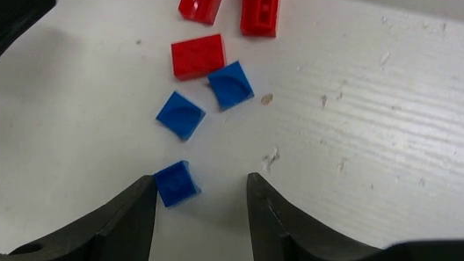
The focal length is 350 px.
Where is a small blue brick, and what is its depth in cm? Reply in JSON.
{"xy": [177, 186], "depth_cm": 15.4}
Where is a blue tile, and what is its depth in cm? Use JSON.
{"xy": [230, 85], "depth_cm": 15.4}
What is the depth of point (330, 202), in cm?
14.5
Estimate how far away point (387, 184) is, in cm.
14.1
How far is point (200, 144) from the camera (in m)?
0.160
